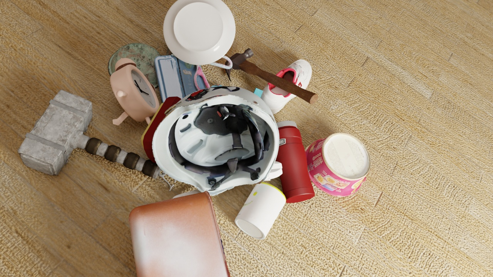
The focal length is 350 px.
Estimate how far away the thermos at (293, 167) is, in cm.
91.1
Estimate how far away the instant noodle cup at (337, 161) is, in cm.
94.8
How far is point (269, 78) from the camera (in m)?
0.931
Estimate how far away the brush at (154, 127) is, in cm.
82.4
